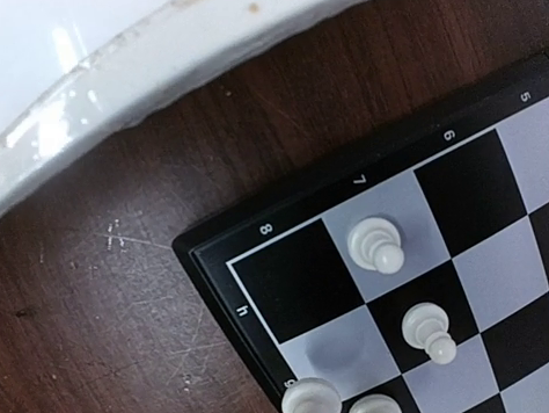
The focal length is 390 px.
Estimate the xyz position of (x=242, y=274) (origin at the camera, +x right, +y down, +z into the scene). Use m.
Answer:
(-0.010, 0.021, 0.122)

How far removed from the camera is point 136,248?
0.140m

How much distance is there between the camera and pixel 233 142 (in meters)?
0.132

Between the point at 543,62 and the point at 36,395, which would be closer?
the point at 543,62

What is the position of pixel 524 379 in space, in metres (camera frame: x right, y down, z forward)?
(0.097, 0.067, 0.121)

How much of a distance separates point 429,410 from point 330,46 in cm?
13.5

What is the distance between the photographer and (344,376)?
12.5 centimetres

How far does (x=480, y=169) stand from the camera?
0.111 metres

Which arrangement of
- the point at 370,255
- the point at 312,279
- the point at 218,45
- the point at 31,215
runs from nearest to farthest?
the point at 218,45, the point at 370,255, the point at 312,279, the point at 31,215

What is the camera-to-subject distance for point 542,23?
0.116 metres

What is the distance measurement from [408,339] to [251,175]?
7.5 centimetres

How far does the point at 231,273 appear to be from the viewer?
0.122 meters

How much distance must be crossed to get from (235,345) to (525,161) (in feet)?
0.376

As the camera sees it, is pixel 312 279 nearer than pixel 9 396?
Yes

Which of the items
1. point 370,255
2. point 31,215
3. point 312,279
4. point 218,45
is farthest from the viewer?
point 31,215

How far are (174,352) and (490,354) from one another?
121mm

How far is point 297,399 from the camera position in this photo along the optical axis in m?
0.101

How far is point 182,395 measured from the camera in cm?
14.9

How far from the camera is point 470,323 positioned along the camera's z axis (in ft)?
0.391

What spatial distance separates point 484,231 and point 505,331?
0.130 feet

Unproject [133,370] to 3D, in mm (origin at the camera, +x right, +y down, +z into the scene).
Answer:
(-60, 68, 149)

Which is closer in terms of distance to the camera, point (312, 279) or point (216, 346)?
point (312, 279)

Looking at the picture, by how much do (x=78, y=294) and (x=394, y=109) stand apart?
0.459 feet
